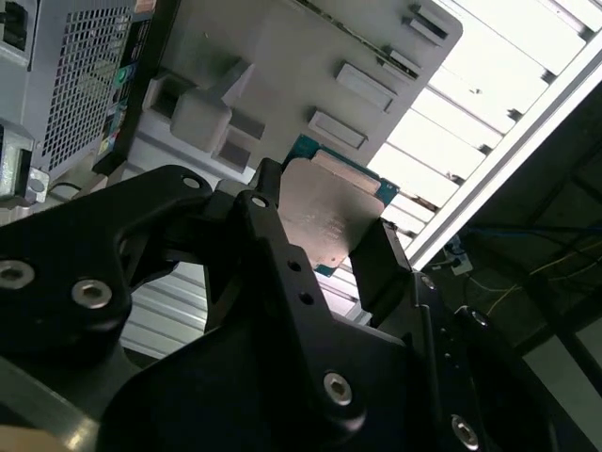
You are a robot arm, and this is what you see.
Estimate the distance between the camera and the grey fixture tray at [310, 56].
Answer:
32.4 cm.
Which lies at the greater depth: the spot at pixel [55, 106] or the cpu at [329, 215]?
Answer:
The spot at pixel [55, 106].
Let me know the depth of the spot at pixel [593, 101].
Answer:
109.6 cm.
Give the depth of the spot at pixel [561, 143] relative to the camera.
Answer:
116.5 cm.
